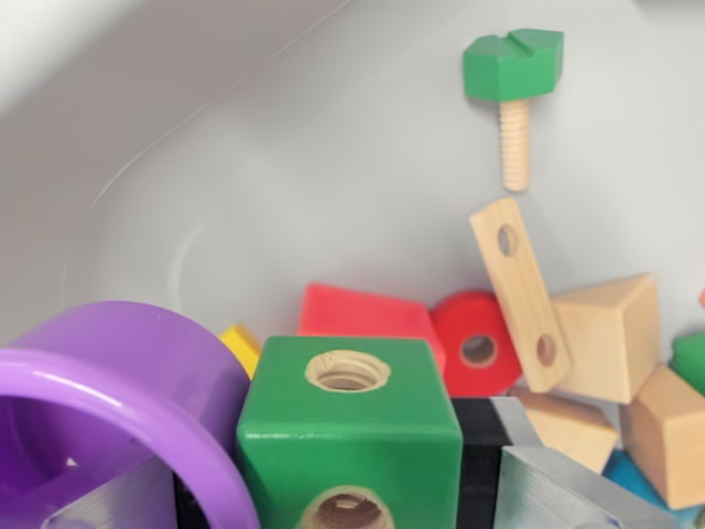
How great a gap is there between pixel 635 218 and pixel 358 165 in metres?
0.122

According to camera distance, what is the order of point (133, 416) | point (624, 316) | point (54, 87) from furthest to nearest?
point (624, 316) > point (54, 87) > point (133, 416)

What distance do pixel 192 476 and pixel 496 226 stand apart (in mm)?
178

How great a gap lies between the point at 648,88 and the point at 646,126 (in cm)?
1.5

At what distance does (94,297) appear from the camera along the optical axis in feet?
0.774

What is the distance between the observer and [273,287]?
24.7cm

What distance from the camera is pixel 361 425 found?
0.080m

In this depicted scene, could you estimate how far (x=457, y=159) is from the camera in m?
0.233

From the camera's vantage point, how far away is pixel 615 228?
24.4 cm

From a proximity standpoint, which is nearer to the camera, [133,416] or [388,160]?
[133,416]

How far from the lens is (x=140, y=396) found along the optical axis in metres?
0.071

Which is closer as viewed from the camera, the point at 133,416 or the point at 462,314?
the point at 133,416

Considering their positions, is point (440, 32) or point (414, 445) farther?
point (440, 32)

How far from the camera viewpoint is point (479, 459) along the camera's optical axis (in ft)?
0.293

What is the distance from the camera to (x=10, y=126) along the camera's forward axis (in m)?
0.126

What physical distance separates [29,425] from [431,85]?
0.181 m

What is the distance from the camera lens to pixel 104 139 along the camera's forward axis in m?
0.179

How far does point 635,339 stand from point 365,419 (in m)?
0.194

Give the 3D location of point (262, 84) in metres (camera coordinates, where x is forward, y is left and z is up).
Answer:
(0.222, 0.039, 0.072)

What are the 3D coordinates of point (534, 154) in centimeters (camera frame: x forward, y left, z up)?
(23.4, -7.3, 4.7)

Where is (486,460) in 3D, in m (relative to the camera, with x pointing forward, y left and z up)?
(0.090, -0.020, -0.031)

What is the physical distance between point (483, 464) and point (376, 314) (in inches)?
5.39

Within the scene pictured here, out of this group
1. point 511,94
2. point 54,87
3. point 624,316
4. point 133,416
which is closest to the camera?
point 133,416
